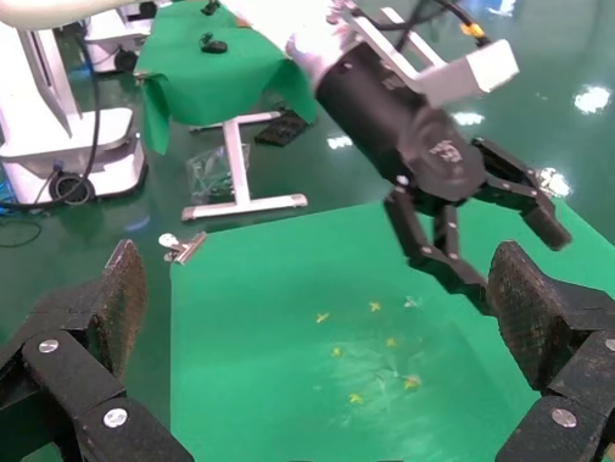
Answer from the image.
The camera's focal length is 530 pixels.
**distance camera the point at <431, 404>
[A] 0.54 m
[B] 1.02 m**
[A]

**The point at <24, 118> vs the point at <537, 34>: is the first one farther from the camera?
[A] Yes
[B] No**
[B]

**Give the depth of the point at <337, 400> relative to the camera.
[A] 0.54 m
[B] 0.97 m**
[A]

